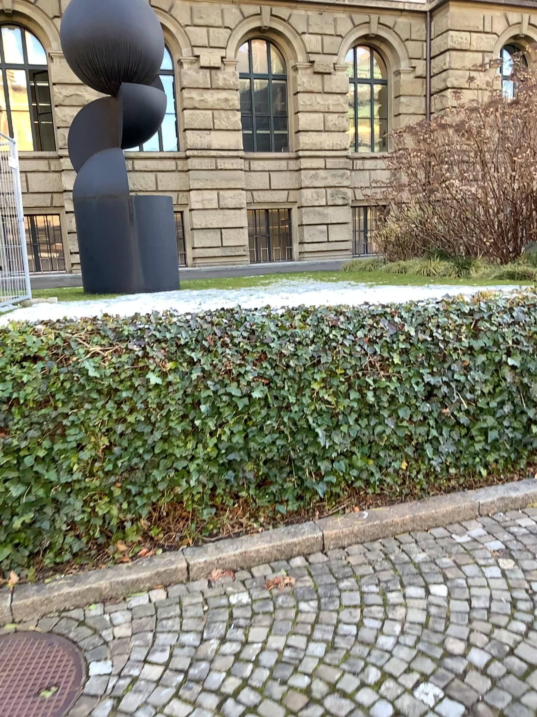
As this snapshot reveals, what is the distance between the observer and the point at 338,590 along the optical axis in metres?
2.78

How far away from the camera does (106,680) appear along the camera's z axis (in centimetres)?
229

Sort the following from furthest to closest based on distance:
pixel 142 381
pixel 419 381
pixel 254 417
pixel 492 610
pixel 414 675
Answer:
pixel 419 381
pixel 254 417
pixel 142 381
pixel 492 610
pixel 414 675

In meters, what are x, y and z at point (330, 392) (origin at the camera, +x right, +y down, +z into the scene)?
(0.36, 0.24, 3.40)

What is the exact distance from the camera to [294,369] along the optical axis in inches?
132

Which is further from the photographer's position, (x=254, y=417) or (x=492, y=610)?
(x=254, y=417)

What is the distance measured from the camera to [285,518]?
10.9 ft

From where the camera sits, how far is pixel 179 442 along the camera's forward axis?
10.2ft

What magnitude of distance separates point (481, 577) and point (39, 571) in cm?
215

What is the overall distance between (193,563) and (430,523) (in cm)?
135

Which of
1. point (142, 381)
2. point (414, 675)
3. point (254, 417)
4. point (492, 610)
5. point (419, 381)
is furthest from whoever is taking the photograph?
point (419, 381)

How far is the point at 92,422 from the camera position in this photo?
296cm

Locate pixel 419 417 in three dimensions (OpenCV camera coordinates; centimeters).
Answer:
(93, 41, 361)

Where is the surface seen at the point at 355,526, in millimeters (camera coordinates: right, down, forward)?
(487, 974, 3287)

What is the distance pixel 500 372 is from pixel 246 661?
2388 millimetres

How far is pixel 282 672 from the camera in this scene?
2.29 meters

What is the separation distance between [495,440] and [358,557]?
4.23 feet

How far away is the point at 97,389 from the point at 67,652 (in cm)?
117

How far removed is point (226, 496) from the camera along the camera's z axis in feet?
10.6

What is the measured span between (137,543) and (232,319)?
52.7 inches

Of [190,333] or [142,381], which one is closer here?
[142,381]

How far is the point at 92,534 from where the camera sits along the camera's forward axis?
3.03 meters
